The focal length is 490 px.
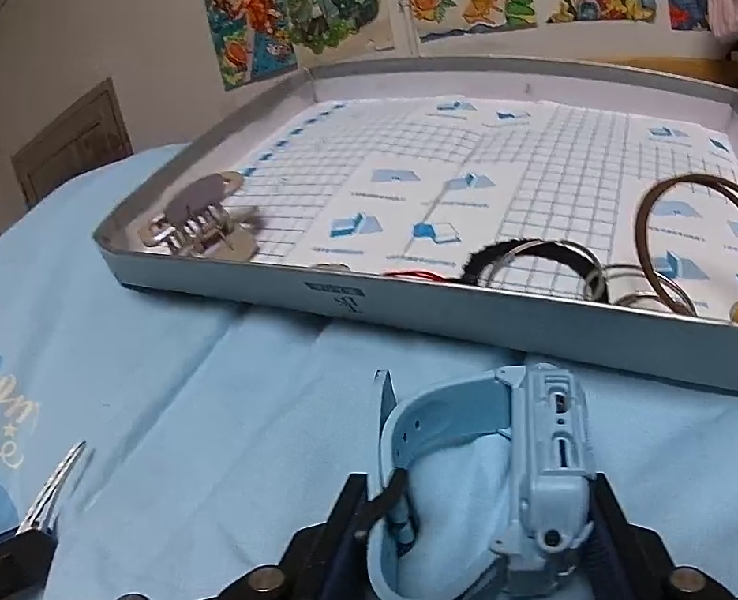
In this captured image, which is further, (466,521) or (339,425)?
(339,425)

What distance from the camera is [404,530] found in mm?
105

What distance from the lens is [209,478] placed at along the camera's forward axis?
0.15m

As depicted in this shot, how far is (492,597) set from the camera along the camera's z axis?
9.1 centimetres

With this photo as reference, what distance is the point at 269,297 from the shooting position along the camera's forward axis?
198 millimetres

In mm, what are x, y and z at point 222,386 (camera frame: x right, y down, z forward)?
(-59, 32, 186)

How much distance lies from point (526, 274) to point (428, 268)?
0.04 metres

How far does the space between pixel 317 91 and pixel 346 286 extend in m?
0.30

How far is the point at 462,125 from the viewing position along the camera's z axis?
0.995ft

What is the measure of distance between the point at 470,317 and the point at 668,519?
85mm

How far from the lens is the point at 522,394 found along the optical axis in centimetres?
11.1

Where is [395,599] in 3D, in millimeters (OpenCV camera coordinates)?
(3, 58, 83)

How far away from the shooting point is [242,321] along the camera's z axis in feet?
0.70

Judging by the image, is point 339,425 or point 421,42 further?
point 421,42

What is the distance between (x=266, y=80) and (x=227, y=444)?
1.23 metres

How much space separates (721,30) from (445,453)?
925 mm

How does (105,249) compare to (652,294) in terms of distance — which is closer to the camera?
(652,294)

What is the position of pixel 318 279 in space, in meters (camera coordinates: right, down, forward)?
(-0.018, -0.007, 0.171)

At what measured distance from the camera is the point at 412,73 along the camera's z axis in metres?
0.36

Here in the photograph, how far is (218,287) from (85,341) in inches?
4.28

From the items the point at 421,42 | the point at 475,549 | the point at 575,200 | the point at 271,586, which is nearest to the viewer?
the point at 271,586

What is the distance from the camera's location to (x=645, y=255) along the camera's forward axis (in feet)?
0.48

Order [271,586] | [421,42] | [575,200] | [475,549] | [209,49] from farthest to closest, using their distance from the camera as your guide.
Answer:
[209,49] → [421,42] → [575,200] → [475,549] → [271,586]
